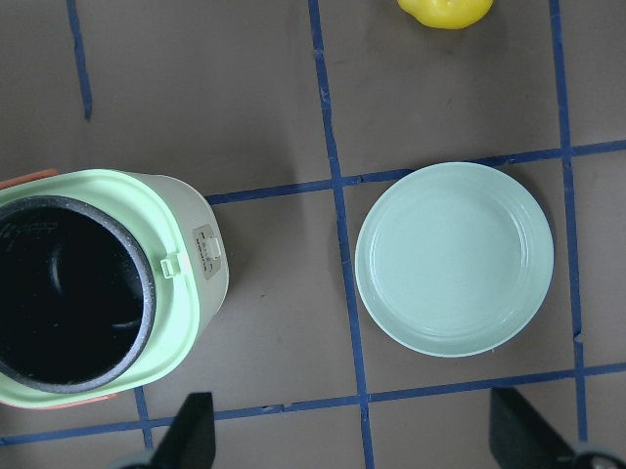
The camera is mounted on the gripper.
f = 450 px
The width of the green plate located at <455, 251> is 20.2 centimetres.
Measured from the camera, the green plate located at <455, 251> is 47.4 centimetres away.
